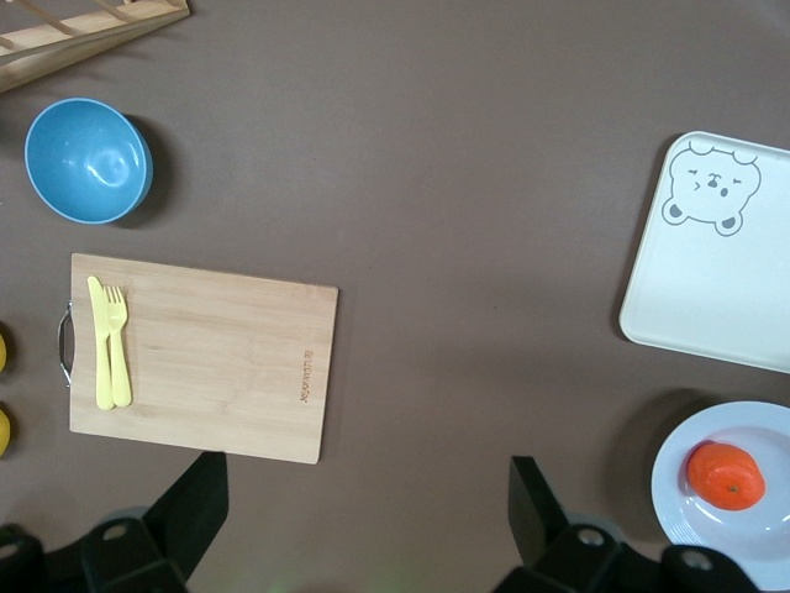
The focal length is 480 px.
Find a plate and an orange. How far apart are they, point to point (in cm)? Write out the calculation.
Plate: pixel (686, 510), depth ≈ 65.0 cm
Orange: pixel (726, 477), depth ≈ 60.6 cm
Difference in the image plane ≈ 6.6 cm
Depth difference = 65.0 - 60.6 = 4.4 cm
Distance = √(difference in the image plane² + depth difference²) = √(6.6² + 4.4²) = 7.9 cm
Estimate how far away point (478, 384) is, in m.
0.630
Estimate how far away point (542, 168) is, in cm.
58.2
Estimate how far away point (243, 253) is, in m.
0.597
